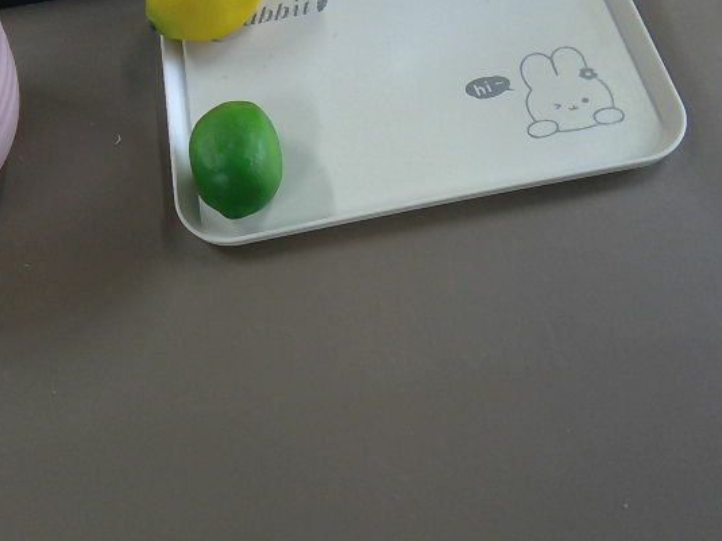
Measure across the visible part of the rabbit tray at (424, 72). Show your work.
True size ≈ 30.9 cm
Edges: (167, 113), (641, 21)
Size in pixels = √((641 − 167)² + (113 − 21)²) = 483 px
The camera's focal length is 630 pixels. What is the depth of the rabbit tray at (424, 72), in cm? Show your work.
Distance from the camera = focal length × true size ÷ size in pixels = 630 × 30.9 ÷ 483 = 40.3 cm
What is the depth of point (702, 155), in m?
0.372
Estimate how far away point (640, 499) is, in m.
0.305
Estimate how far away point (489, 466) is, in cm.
31.6
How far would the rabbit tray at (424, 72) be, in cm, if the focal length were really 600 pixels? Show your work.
Distance from the camera = focal length × true size ÷ size in pixels = 600 × 30.9 ÷ 483 = 38.4 cm
